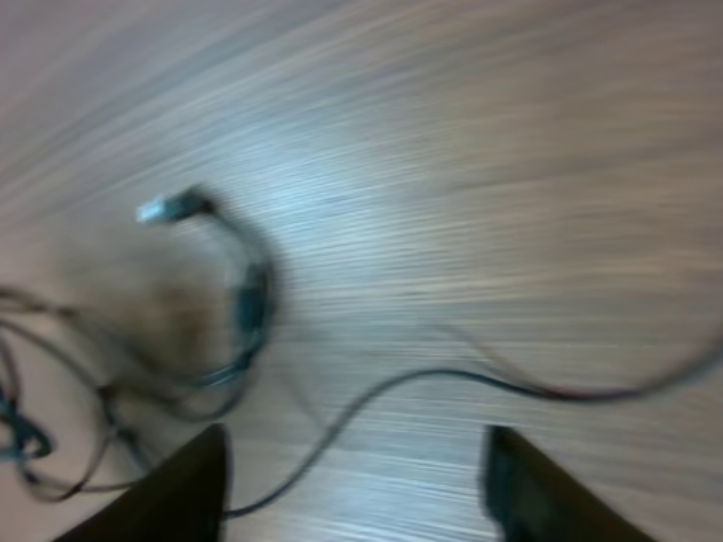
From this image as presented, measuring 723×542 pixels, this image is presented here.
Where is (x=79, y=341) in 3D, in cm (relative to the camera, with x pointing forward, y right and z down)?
(39.8, -23.1, 5.7)

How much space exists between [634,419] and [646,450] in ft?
0.05

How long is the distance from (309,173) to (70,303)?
26.0 cm

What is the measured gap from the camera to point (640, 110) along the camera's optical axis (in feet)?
0.60

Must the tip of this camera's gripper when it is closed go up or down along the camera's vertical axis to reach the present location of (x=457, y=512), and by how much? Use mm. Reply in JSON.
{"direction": "down", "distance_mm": 90}

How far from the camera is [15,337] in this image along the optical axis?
45.0 cm

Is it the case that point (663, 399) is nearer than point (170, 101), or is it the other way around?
point (663, 399)

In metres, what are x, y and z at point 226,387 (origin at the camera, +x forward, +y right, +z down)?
(0.320, -0.088, 0.076)

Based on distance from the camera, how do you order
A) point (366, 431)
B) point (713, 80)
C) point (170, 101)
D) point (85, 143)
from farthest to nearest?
point (85, 143)
point (170, 101)
point (366, 431)
point (713, 80)

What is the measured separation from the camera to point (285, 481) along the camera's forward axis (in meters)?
0.31

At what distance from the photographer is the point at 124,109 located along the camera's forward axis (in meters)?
0.33

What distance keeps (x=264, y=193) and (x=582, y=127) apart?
16.8cm

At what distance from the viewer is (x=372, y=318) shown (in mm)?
257

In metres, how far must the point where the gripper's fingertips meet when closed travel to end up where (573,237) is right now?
0.15

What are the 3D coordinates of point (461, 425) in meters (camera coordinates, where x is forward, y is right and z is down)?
(0.242, 0.050, 0.077)

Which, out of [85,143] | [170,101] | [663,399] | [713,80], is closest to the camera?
[713,80]

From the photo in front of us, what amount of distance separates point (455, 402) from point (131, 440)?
0.907 feet

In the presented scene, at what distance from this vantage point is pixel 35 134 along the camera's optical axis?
0.38 m

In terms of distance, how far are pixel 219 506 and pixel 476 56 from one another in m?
0.20

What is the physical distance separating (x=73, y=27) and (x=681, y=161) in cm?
38.1

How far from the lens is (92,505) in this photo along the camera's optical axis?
0.43 meters

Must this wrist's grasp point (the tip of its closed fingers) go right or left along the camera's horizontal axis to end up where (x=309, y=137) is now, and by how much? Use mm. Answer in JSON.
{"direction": "left", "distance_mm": 28}

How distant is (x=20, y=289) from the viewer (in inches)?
16.97

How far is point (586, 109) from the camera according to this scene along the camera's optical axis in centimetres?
19.2

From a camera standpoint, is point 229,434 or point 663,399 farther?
point 229,434

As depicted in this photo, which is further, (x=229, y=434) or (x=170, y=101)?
(x=229, y=434)

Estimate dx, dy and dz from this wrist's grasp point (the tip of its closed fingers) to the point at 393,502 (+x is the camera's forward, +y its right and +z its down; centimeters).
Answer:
(17.5, 1.8, 9.4)
